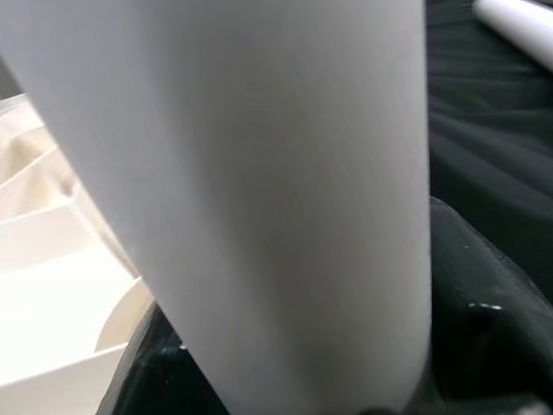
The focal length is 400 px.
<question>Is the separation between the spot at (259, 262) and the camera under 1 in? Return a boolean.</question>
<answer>False</answer>
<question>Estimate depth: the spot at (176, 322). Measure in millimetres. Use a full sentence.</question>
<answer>The depth of the spot at (176, 322) is 61 mm.</answer>
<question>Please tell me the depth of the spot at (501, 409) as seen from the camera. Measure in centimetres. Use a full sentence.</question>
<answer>Along the camera's viewing axis, the spot at (501, 409) is 5.2 cm out.</answer>
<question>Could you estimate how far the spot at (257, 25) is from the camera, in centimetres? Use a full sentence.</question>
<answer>Measured from the camera, the spot at (257, 25) is 4.4 cm away.</answer>
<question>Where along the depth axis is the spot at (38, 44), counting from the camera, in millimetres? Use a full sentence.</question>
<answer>The z-distance from the camera to the spot at (38, 44) is 45 mm.</answer>
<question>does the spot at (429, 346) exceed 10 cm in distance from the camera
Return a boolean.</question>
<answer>False</answer>
